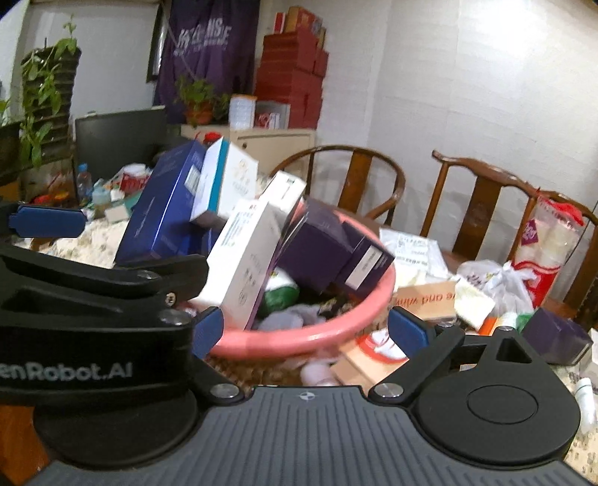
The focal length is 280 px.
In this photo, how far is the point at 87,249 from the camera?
38.8cm

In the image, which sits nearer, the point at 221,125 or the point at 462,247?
the point at 462,247

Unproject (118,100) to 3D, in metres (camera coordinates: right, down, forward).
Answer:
(-1.046, -0.782, 1.138)

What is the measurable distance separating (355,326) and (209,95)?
4.420 feet

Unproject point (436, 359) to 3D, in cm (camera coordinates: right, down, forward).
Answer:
(3.6, 3.3, 6.8)

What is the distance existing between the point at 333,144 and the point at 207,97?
2.596ft

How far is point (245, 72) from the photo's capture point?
156.0 centimetres

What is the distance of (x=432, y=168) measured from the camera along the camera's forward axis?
4.315 ft

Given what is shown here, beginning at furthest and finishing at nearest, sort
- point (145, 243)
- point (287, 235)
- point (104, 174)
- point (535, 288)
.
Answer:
1. point (104, 174)
2. point (535, 288)
3. point (287, 235)
4. point (145, 243)

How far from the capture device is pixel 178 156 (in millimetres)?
283

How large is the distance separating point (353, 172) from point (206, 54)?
3.750 feet

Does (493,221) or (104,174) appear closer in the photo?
(104,174)

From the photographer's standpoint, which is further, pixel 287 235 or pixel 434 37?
pixel 434 37

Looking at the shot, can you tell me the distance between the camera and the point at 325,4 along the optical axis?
4.220 ft

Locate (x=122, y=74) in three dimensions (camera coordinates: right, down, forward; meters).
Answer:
(-1.027, -0.926, 1.082)

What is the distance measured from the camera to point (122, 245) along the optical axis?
224 millimetres

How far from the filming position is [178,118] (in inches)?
50.36

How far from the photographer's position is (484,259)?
4.244 feet

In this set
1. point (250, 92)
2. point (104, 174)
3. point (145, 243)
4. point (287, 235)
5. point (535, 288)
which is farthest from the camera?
point (250, 92)

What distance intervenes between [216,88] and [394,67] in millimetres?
986

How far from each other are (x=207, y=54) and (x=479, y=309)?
1788 millimetres

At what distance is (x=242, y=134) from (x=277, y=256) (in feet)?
3.37

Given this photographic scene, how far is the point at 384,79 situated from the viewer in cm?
131.1
